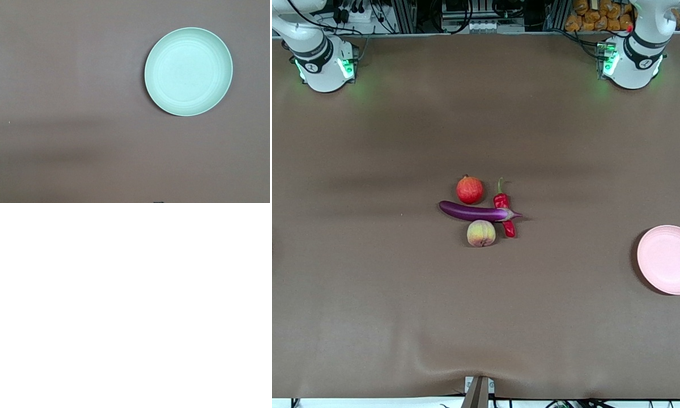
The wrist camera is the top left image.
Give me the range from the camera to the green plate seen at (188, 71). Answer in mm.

About 590 mm.

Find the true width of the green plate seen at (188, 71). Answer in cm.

About 22.4 cm.

